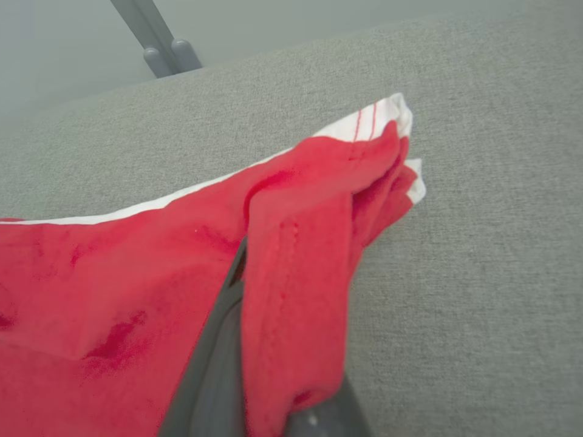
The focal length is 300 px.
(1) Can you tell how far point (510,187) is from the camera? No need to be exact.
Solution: 177 millimetres
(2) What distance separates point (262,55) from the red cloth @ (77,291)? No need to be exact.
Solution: 261 millimetres
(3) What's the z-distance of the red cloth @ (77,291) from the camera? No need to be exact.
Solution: 154 millimetres
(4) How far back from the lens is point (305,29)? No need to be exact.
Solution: 568 millimetres
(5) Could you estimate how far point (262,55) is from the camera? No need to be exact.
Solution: 291 millimetres
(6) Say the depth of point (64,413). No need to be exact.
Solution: 136 millimetres
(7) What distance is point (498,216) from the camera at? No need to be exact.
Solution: 171 millimetres
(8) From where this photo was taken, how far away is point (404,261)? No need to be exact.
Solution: 168 millimetres
